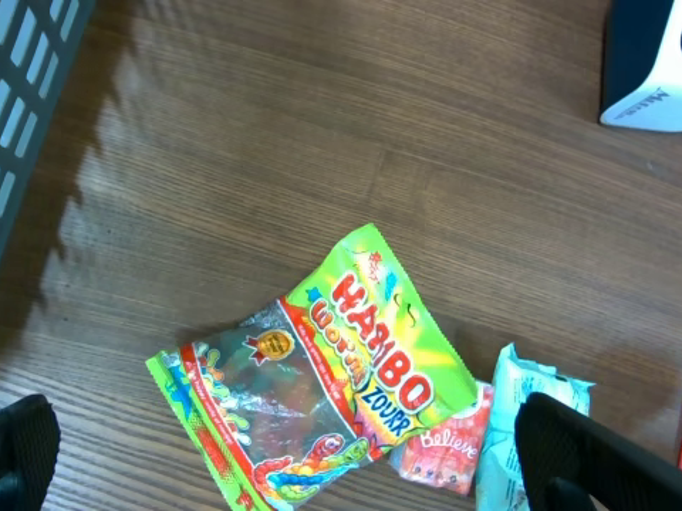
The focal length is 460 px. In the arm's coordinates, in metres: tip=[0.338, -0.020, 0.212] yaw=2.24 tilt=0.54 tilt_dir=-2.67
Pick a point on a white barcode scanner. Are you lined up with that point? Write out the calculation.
White barcode scanner: pixel (672, 87)
Going straight down, the gripper lands at: (249, 331)
Error right in the picture: about 0.280 m
Error up in the picture: about 0.166 m
Picture right, in the arm's axes = (cos(yaw), sin(yaw)) = (cos(2.24), sin(2.24)) = (-0.620, 0.784)
Picture up, in the arm's axes = (-sin(yaw), cos(yaw)) = (-0.784, -0.620)
Move = error right * picture right + error up * picture up = 0.280 * (-0.620, 0.784) + 0.166 * (-0.784, -0.620) = (-0.304, 0.117) m
New position = tip + move = (0.338, -0.020) + (-0.304, 0.117) = (0.034, 0.097) m
Length of the move = sqrt((-0.304)^2 + 0.117^2) = 0.326 m
Lined up (within 0.02 m)? 0.326 >= 0.02, so no
